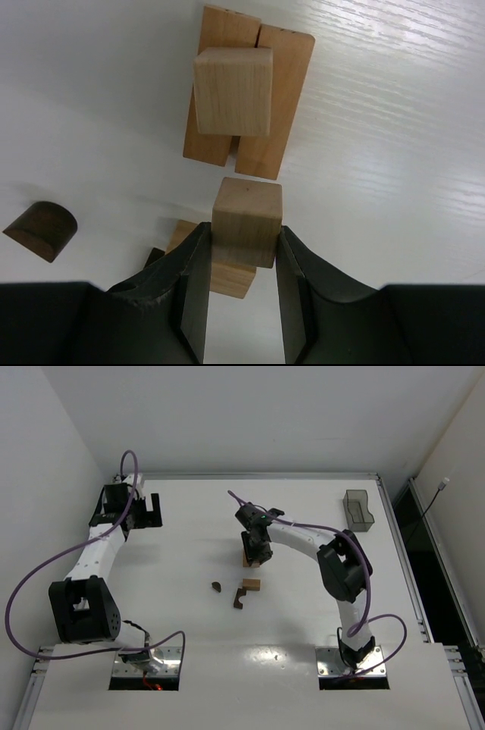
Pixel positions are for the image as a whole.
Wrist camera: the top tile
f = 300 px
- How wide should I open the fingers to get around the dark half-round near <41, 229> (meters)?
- It's about 0.034m across.
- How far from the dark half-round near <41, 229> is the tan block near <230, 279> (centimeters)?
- Somewhere around 12.6cm.
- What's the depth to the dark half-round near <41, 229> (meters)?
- Approximately 0.192m.
